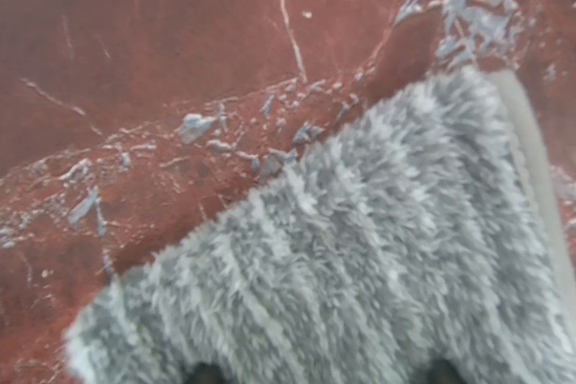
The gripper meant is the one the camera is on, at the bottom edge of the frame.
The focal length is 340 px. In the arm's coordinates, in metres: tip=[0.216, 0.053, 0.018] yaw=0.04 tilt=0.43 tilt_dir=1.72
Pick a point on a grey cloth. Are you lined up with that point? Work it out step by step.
Grey cloth: at (392, 258)
Spot straight below the gripper: (324, 376)
Offset right in the picture ≈ 0.019 m
Offset up in the picture ≈ 0.031 m
Picture right, in the arm's axes = (cos(yaw), sin(yaw)) = (cos(0.04), sin(0.04)) = (0.999, 0.040)
Picture up, in the arm's axes = (-sin(yaw), cos(yaw)) = (-0.040, 0.999)
Move = offset right × picture right + offset up × picture up = 0.019 × (0.999, 0.040) + 0.031 × (-0.040, 0.999) = (0.018, 0.032) m
Target = tip + move = (0.216, 0.053) + (0.018, 0.032) = (0.234, 0.085) m
Distance to move = √(0.018² + 0.032²) = 0.037 m
Lined up (within 0.02 m)? 0.037 ≥ 0.02, so no
